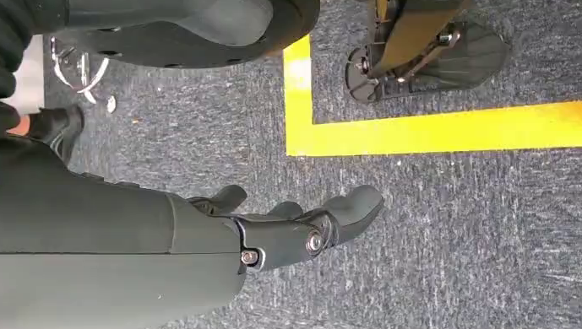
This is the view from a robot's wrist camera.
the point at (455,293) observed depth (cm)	60
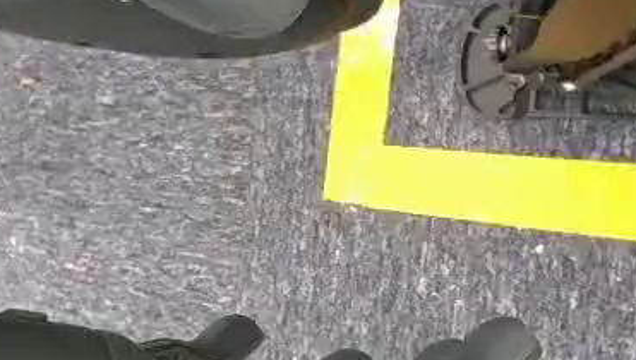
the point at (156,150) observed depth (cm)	91
